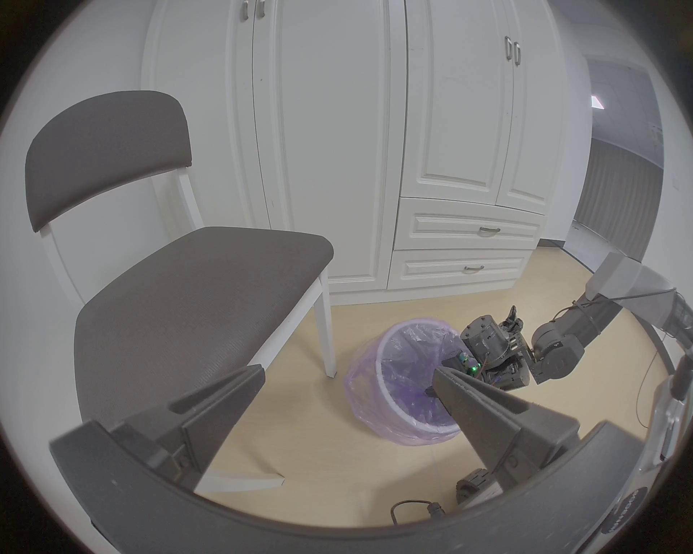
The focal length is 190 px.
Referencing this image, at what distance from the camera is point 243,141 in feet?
1.286

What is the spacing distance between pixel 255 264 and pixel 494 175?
2.517 feet

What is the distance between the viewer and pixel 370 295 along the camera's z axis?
0.766m

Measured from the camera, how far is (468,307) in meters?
0.763

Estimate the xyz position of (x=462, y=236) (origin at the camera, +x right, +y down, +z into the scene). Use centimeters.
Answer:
(43.8, -15.6, 62.3)

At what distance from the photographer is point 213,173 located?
1.401ft

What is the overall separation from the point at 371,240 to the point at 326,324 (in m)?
0.345

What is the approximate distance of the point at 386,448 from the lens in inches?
14.26

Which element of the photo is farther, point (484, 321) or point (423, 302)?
point (423, 302)

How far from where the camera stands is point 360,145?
43.7 cm

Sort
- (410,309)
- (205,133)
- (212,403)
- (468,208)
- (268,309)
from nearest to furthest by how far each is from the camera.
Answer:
(212,403) < (268,309) < (205,133) < (468,208) < (410,309)

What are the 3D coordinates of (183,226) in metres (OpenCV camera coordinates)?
(-0.549, -0.174, 0.498)

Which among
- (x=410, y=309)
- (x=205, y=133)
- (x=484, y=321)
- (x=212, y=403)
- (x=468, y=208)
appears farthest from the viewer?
(x=410, y=309)

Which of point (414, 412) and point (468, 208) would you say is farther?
point (468, 208)

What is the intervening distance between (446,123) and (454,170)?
0.480 feet

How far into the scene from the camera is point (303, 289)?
8.32 inches

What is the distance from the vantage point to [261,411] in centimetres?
43.1

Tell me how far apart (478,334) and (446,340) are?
14.5 cm

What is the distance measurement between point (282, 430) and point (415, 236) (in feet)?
2.346

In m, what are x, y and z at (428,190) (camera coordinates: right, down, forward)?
(0.258, -0.272, 0.522)

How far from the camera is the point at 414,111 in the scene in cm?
38.3

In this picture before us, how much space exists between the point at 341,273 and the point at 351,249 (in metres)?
0.106

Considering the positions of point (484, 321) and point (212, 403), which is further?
point (484, 321)
